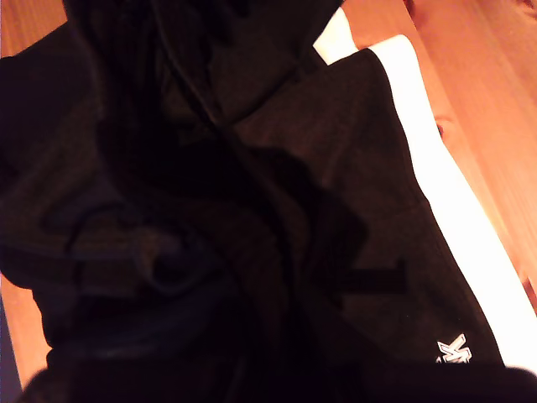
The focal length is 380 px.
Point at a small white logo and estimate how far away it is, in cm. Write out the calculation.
Pixel: (451, 351)
Opposite edges: (439, 348), (468, 348)
Apparent span = 468 - 439 = 29 px
True span ~ 1.8 cm
Distance = focal length * true span / apparent span = 380 * 1.8 / 29 = 23.6 cm
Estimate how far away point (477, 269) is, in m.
0.26
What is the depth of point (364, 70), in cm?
26.6
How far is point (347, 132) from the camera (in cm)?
26.0
